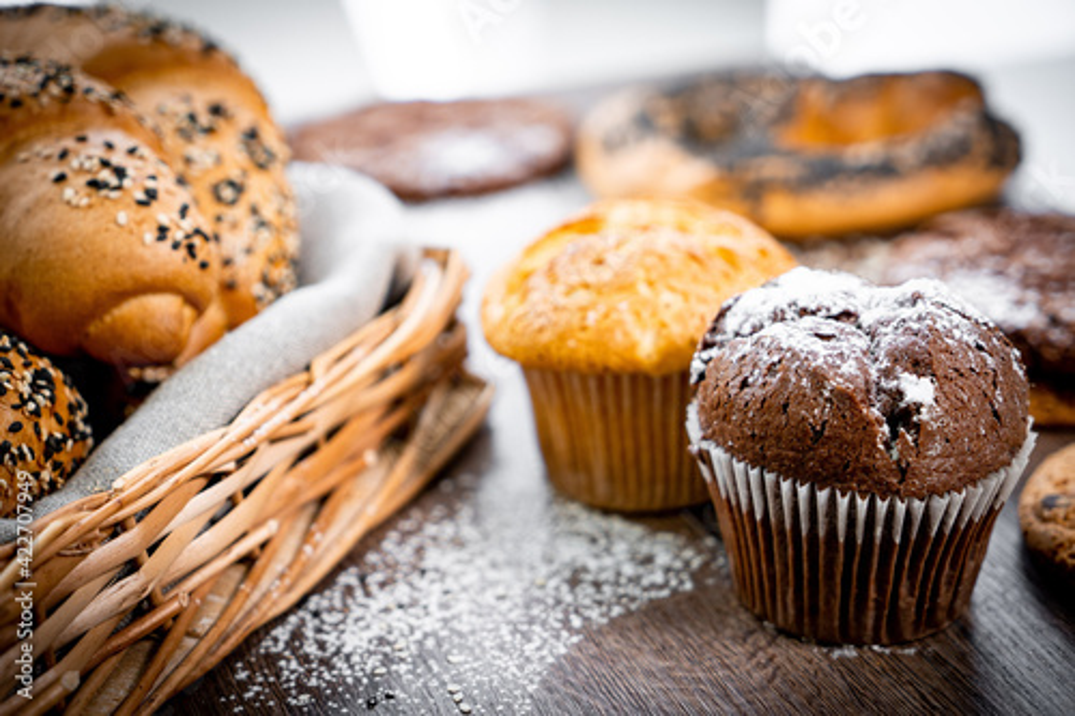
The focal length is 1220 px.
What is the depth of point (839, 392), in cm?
21.6
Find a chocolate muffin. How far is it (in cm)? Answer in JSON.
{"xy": [856, 450], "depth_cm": 21.6}
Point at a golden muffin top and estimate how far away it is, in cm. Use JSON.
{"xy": [626, 287], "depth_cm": 26.1}
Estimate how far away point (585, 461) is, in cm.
28.4
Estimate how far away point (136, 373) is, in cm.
26.5
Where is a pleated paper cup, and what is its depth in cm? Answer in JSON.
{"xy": [852, 551], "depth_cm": 22.7}
